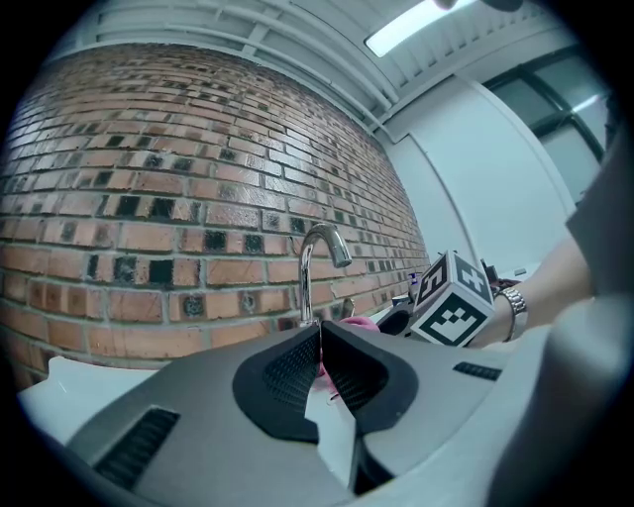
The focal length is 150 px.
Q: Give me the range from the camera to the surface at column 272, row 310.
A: 29.4cm.
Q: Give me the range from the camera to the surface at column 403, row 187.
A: 139.7cm.
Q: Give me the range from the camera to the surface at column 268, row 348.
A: 6.6cm.
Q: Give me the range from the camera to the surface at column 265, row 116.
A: 45.0cm.
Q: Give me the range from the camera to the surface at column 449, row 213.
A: 105.8cm.
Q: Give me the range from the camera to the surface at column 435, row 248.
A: 115.8cm.
